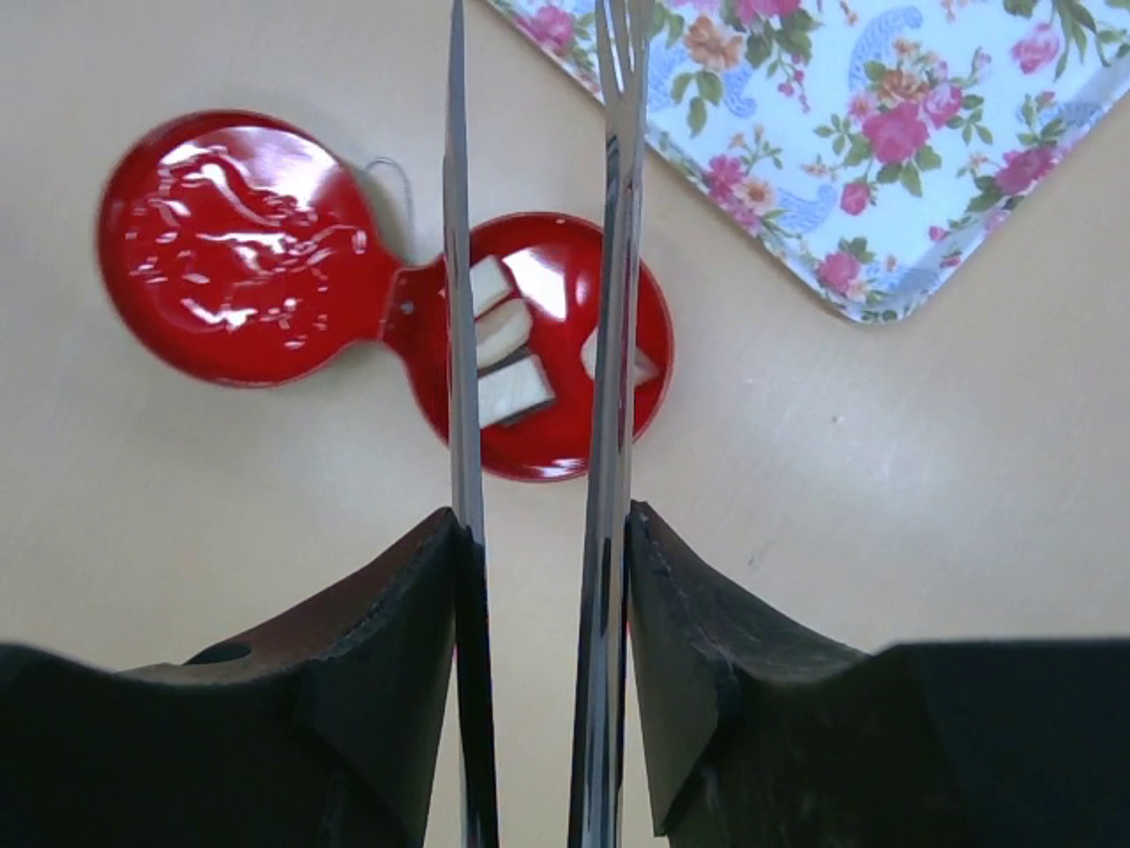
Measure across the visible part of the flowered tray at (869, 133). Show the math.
Actual size ≈ 15.1 cm
Edge pixels: (671, 161), (1058, 161)
Size in pixels = 1058 − 671 = 387 px
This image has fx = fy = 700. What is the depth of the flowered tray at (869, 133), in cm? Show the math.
Distance = focal length × actual size ÷ size in pixels = 700 × 15.1 ÷ 387 = 27.3 cm
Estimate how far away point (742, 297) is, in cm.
30.3
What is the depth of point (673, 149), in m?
0.289
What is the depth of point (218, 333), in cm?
29.6
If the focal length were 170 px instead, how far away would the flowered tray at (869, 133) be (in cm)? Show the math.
Distance = focal length × actual size ÷ size in pixels = 170 × 15.1 ÷ 387 = 6.6 cm
